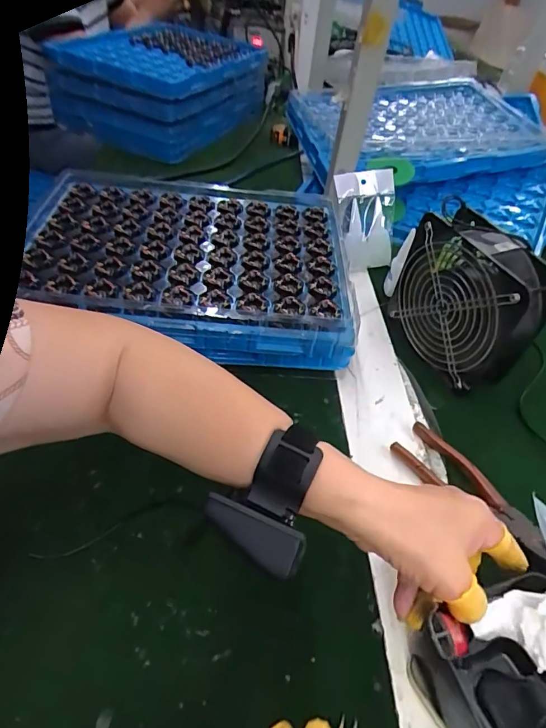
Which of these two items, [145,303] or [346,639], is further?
[145,303]

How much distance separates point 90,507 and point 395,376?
33.4 cm

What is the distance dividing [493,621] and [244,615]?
16.9 centimetres

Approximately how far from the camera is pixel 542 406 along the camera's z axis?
0.480 m

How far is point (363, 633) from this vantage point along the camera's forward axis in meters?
0.324

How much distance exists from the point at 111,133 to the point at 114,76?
86 millimetres

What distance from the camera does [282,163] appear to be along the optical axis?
0.828 metres

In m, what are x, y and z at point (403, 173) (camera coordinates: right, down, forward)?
(0.182, -0.268, 0.623)

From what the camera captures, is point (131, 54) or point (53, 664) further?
point (131, 54)

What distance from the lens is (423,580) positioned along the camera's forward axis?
258mm

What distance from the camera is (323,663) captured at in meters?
0.307

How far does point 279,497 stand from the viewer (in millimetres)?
286

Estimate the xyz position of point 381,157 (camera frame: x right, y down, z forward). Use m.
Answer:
(0.166, -0.317, 0.682)

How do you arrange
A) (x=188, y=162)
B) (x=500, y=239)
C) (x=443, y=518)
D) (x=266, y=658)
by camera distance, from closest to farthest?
(x=443, y=518)
(x=266, y=658)
(x=500, y=239)
(x=188, y=162)

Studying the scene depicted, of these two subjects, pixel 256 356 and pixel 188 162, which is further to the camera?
pixel 188 162

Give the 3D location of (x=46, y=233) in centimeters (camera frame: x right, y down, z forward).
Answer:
(-25.5, -14.7, 50.1)

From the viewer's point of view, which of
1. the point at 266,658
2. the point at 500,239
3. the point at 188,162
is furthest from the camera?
the point at 188,162

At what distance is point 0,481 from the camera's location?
1.216ft

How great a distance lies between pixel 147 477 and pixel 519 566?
0.293 metres

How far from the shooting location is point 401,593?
0.996ft

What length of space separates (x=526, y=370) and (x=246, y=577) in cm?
37.2

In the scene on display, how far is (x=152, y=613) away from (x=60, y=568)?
7.8cm

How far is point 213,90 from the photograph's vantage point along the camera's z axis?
784 mm
